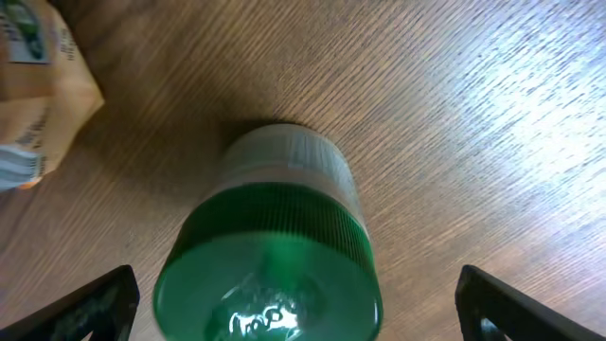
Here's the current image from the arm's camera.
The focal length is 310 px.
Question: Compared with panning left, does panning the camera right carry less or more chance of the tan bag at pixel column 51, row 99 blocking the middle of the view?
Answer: Less

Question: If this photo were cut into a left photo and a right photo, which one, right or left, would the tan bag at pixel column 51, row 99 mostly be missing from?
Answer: Right

